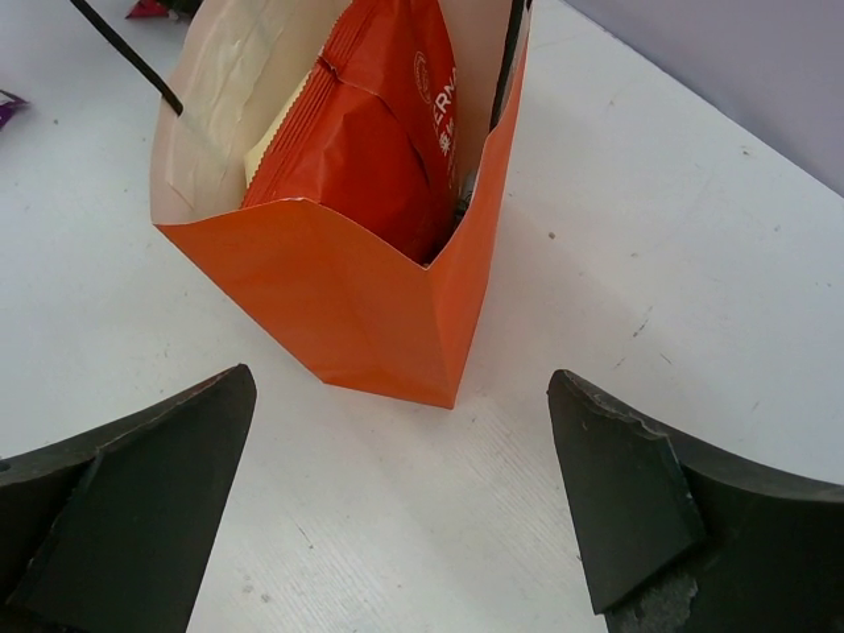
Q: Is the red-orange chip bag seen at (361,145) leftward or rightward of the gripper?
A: left
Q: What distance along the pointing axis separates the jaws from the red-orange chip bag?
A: 132 millimeters
